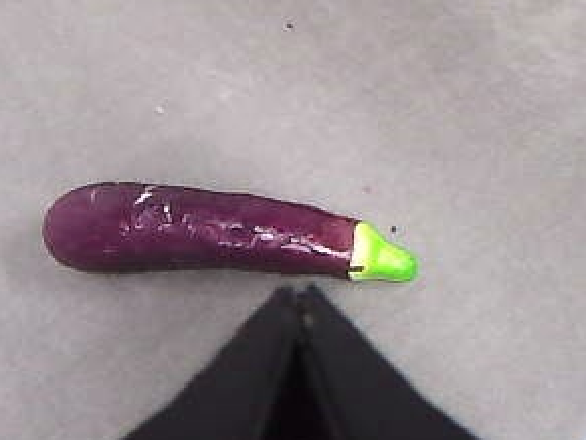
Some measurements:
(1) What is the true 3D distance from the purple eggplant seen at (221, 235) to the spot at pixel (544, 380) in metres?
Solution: 0.149 m
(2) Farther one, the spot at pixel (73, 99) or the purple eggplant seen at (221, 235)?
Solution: the spot at pixel (73, 99)
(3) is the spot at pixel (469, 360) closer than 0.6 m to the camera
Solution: yes
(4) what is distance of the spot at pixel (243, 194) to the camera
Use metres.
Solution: 0.413 m
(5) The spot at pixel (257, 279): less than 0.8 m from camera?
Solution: yes
